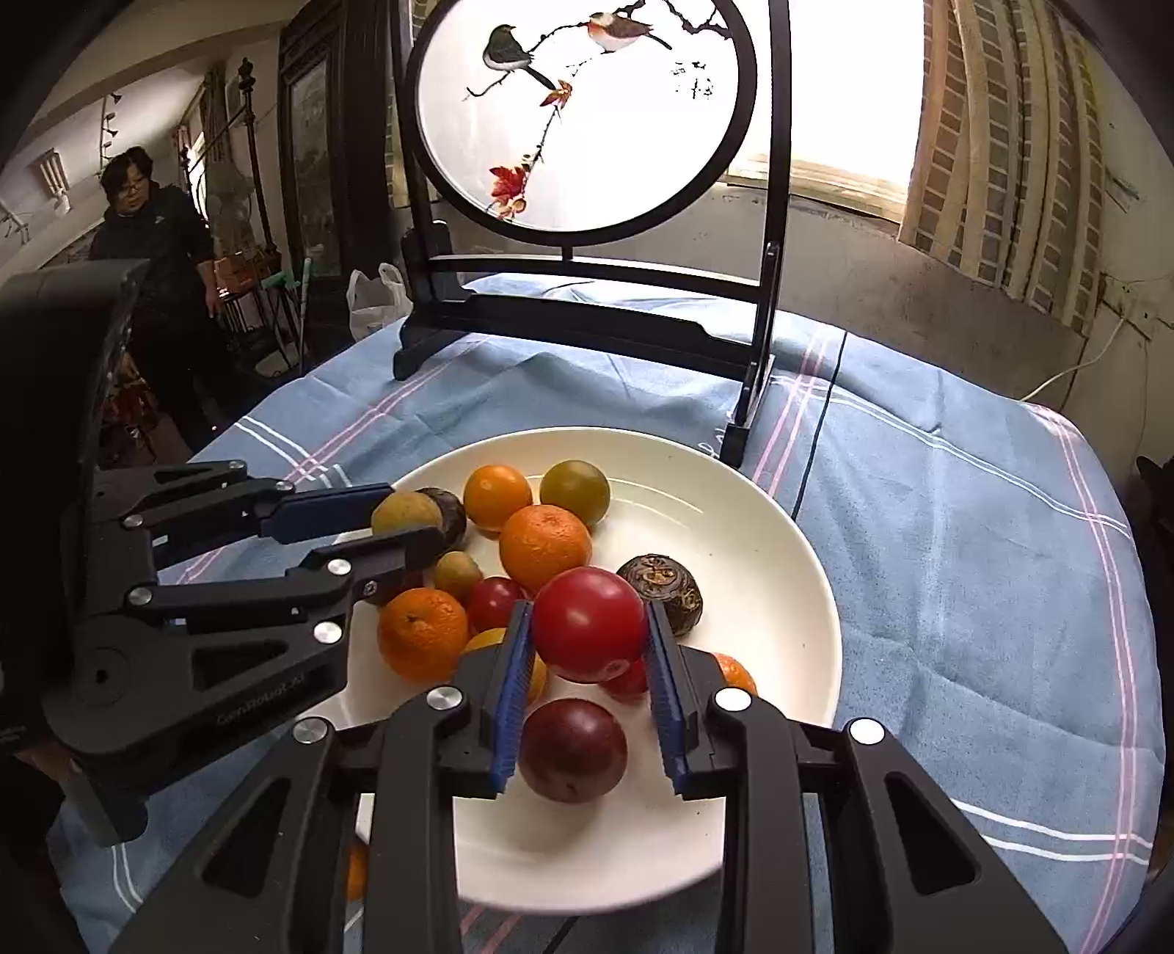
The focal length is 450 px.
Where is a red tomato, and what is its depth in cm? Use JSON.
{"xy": [588, 624], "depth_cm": 10.1}
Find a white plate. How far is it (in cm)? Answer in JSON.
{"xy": [527, 853], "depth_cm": 13.2}
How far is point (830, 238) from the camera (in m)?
0.731
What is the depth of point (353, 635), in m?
0.203
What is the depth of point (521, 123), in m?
0.266
